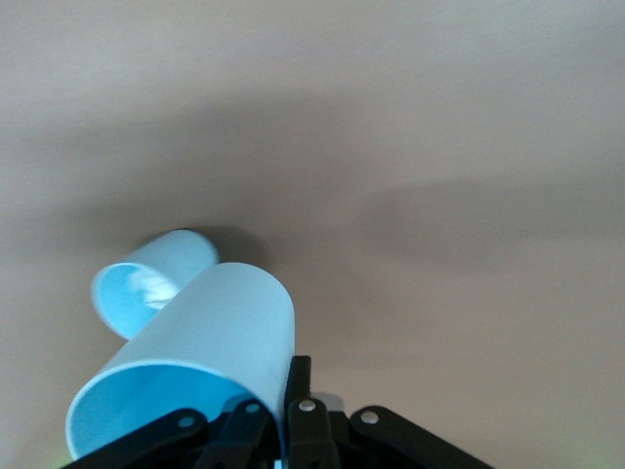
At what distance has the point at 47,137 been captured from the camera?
0.320 meters

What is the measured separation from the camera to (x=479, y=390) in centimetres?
37.1

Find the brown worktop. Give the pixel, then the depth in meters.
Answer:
[439, 195], 0.293 meters

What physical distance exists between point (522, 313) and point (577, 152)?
0.140 meters

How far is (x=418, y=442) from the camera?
0.097 m

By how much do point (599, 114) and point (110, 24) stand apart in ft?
1.144

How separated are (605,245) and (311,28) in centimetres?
27.4

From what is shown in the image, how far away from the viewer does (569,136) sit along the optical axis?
0.260m

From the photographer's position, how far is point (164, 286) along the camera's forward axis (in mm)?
281

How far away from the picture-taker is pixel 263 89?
10.94 inches

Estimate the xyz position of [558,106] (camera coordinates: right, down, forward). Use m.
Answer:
(0.165, -0.088, 0.254)

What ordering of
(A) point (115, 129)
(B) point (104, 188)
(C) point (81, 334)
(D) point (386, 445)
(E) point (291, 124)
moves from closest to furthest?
(D) point (386, 445) → (E) point (291, 124) → (A) point (115, 129) → (B) point (104, 188) → (C) point (81, 334)

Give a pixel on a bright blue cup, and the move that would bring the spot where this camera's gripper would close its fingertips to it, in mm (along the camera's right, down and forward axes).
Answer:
[196, 366], offset (-27, -18, -45)

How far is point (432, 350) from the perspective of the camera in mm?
358

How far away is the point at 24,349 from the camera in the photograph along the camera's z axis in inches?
17.38

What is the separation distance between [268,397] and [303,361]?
0.112 feet

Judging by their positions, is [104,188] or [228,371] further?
[104,188]

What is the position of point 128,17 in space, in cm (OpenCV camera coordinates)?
(-13.4, -15.8, 26.9)

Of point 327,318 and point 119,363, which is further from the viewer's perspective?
point 327,318
